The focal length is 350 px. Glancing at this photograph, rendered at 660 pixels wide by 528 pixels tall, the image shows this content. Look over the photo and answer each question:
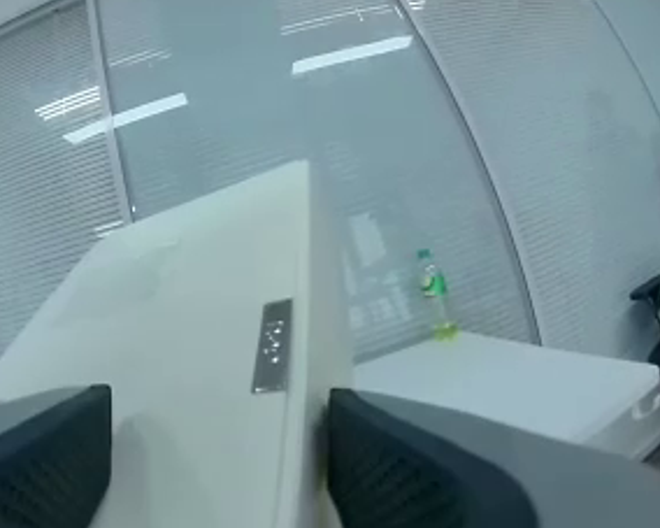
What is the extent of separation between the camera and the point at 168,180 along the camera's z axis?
3.041 ft

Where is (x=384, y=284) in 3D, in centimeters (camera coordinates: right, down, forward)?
(15.6, 6.0, 103.2)

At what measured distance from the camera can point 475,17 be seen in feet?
3.81

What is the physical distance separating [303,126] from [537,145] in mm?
812

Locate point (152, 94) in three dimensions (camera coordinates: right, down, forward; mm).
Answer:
(-546, -547, 931)

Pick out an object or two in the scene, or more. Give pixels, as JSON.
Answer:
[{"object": "small label", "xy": [275, 347]}]

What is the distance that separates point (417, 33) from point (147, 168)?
1.03 metres

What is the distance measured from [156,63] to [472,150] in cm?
107.2

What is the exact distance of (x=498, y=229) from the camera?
1107 mm

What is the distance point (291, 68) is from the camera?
1021 millimetres

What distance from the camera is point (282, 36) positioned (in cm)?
102.4

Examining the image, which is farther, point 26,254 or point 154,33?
point 154,33

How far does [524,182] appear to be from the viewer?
112.6 cm

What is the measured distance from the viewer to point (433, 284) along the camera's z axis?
0.95 metres

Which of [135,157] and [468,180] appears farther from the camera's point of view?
[468,180]

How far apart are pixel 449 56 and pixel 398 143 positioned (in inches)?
15.75

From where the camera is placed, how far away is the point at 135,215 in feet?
2.96
